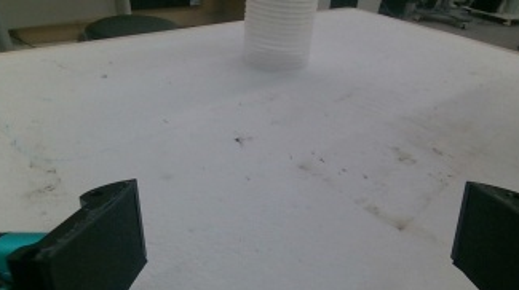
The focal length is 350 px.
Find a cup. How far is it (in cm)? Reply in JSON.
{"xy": [280, 19], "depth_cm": 32.6}
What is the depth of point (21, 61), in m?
0.319
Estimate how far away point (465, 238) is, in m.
0.098
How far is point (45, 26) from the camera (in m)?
1.645
